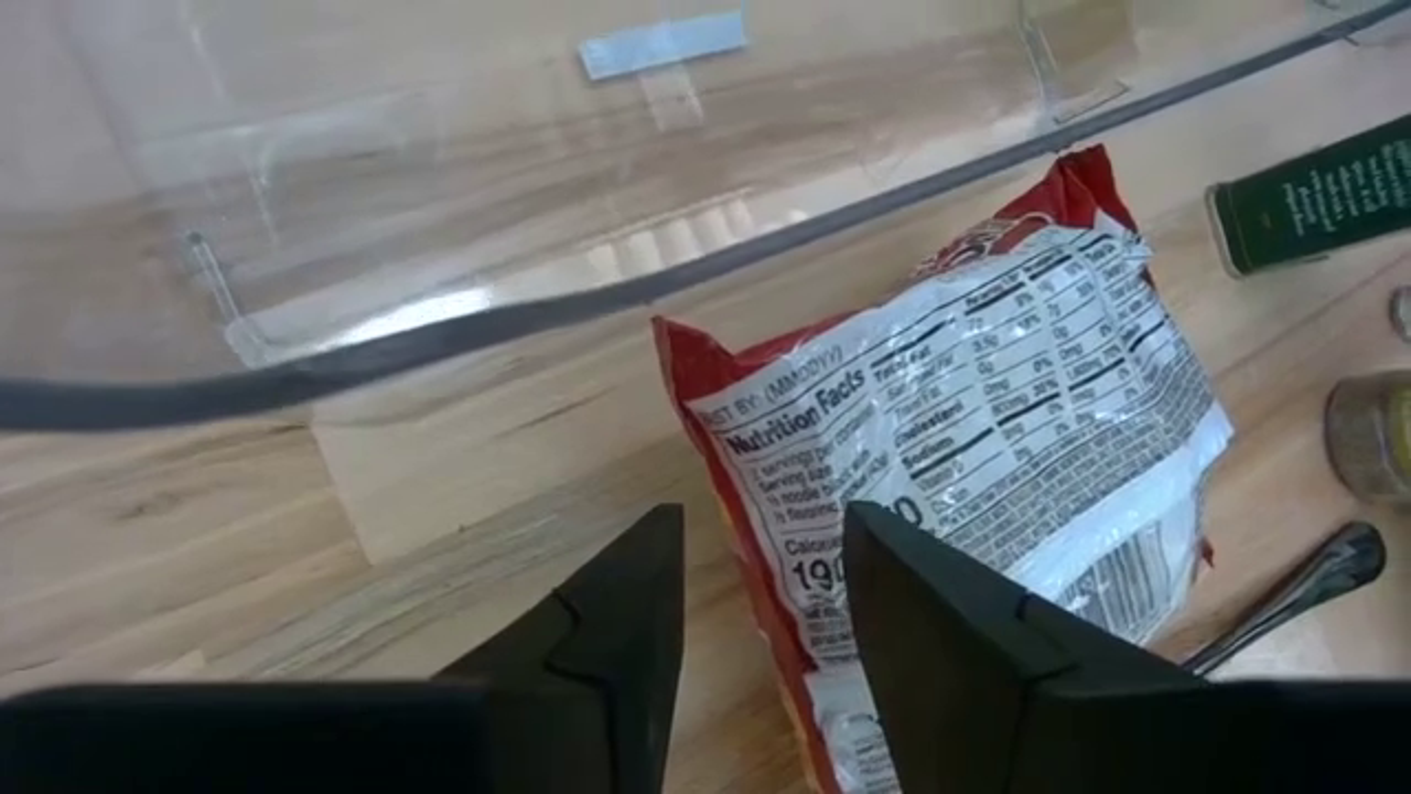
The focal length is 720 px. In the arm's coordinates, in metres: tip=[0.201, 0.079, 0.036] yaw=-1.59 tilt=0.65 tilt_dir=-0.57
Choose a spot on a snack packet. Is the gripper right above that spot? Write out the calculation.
Snack packet: at (997, 406)
Where the gripper would land: (752, 530)
Offset right in the image ≈ 0.045 m
Offset up in the image ≈ 0.022 m
Image right, in the arm's axes = (cos(yaw), sin(yaw)) = (cos(-1.59), sin(-1.59)) = (-0.019, -1.000)
Image up, in the arm's axes = (-sin(yaw), cos(yaw)) = (1.000, -0.019)
Move = offset right · image right + offset up · image up = 0.045 · (-0.019, -1.000) + 0.022 · (1.000, -0.019) = (0.021, -0.045) m
Goal = tip + move = (0.201, 0.079) + (0.021, -0.045) = (0.222, 0.034) m
Length of the move = √(0.021² + (-0.045)²) = 0.050 m
Lined up (within 0.02 m)? 0.050 ≥ 0.02, so no
